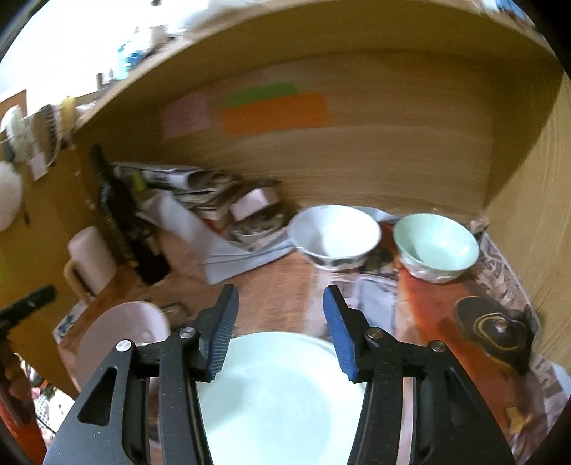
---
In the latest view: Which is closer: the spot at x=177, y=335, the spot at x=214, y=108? the spot at x=177, y=335
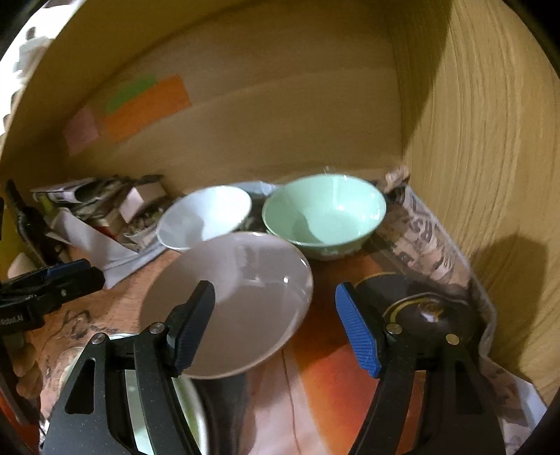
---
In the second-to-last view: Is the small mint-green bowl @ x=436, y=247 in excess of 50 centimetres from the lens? no
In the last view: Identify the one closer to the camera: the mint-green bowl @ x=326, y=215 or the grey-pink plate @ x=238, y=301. the grey-pink plate
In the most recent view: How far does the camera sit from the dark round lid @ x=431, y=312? 15 centimetres
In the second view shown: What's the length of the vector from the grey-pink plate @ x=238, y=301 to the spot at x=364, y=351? 17 centimetres
